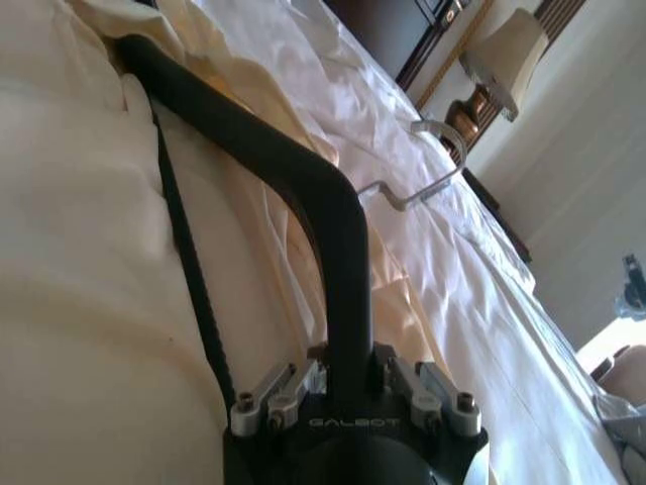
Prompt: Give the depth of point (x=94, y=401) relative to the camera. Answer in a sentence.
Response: The camera sees point (x=94, y=401) at a depth of 115 millimetres.

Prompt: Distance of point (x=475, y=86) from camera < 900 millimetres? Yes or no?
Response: No

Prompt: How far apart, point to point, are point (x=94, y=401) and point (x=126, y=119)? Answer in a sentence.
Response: The distance separating point (x=94, y=401) and point (x=126, y=119) is roughly 148 millimetres.

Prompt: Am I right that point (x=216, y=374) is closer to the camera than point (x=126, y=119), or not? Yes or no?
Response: Yes

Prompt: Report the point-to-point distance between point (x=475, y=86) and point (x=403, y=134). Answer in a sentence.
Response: The distance separating point (x=475, y=86) and point (x=403, y=134) is roughly 1584 millimetres.

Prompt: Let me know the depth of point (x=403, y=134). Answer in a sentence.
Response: Point (x=403, y=134) is at a depth of 758 millimetres.

